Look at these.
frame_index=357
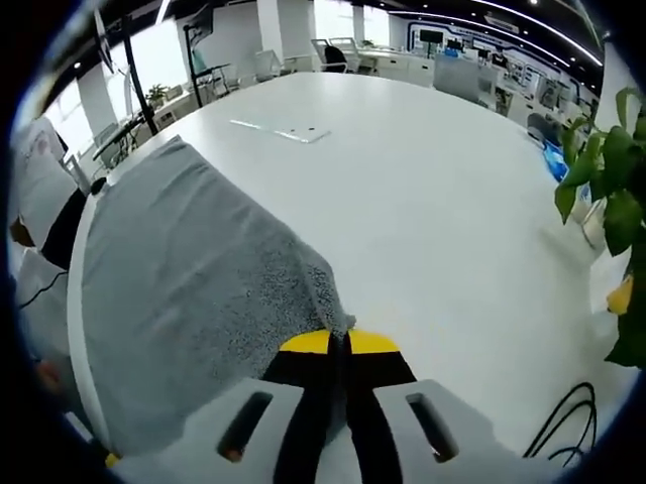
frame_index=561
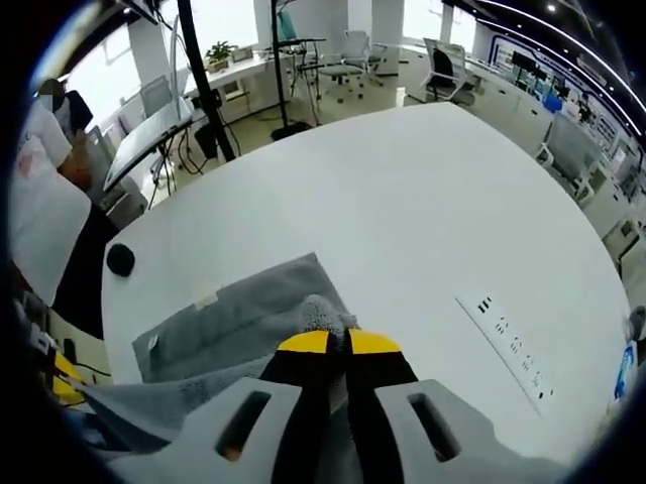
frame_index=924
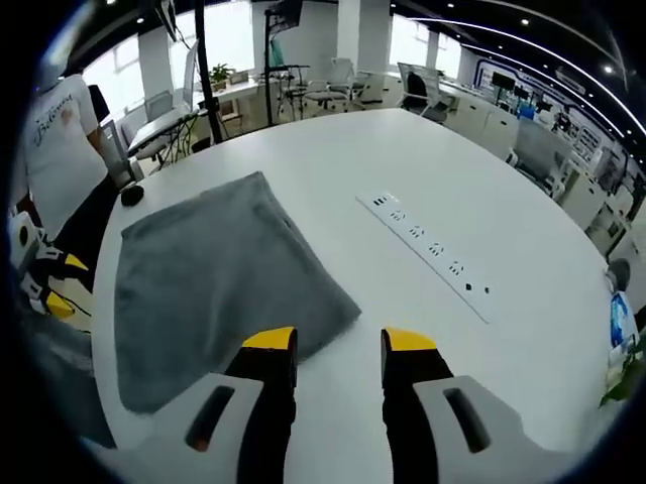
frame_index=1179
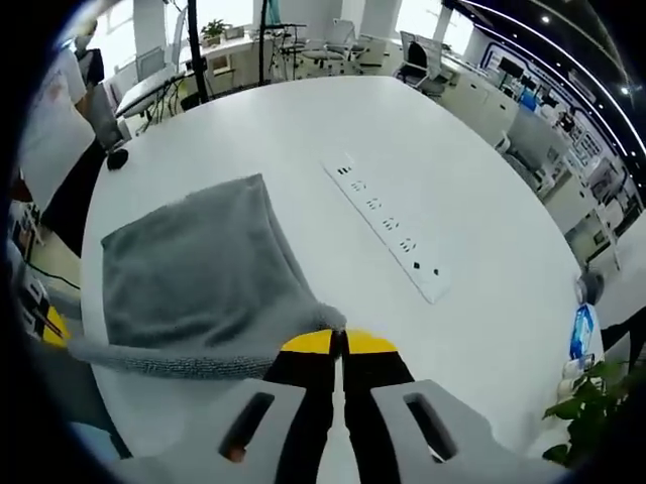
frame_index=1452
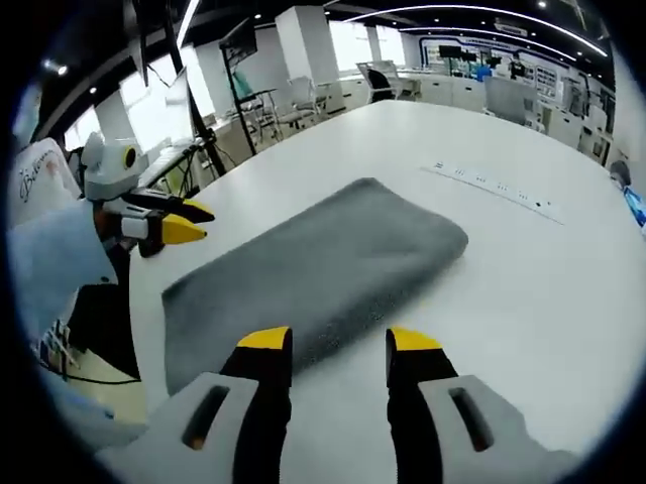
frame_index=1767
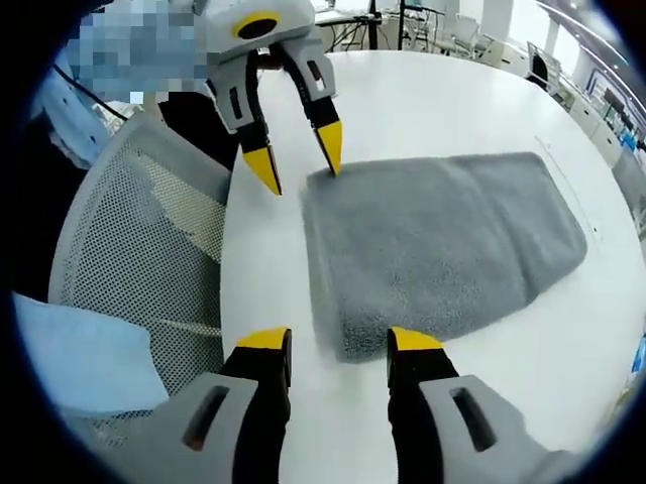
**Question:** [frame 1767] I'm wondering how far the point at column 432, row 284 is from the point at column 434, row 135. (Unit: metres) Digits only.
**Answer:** 0.216

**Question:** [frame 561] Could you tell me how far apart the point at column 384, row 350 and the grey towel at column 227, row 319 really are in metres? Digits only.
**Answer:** 0.215

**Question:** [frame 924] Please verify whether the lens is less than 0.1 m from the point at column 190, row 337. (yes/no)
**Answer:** No

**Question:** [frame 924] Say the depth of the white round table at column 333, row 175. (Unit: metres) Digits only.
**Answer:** 0.413

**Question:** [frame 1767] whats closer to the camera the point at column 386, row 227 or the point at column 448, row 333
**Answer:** point at column 448, row 333

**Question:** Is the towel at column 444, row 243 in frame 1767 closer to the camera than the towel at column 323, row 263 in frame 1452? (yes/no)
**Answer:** Yes

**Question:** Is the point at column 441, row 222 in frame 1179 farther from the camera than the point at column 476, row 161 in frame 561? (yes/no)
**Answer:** No

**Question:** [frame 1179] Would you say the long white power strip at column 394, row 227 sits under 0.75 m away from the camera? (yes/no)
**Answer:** Yes

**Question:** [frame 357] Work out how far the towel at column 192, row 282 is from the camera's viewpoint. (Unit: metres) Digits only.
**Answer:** 0.165

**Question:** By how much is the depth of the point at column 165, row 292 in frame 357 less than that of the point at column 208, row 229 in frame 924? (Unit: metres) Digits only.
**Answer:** 0.152

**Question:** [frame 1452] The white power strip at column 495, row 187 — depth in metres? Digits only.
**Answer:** 0.277

